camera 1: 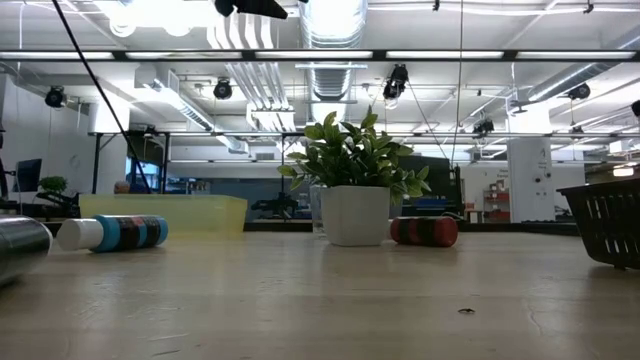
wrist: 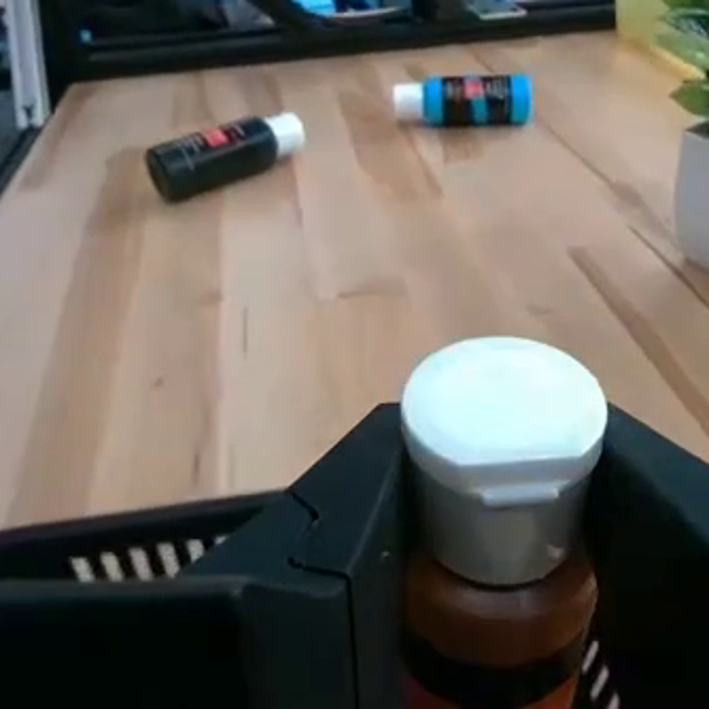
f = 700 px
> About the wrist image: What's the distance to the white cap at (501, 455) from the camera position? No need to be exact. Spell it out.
Eighty-three millimetres.
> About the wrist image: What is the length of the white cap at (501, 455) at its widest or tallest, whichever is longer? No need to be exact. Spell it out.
Thirty-four millimetres.
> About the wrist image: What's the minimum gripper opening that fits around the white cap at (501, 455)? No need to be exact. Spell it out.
Twenty-three millimetres.
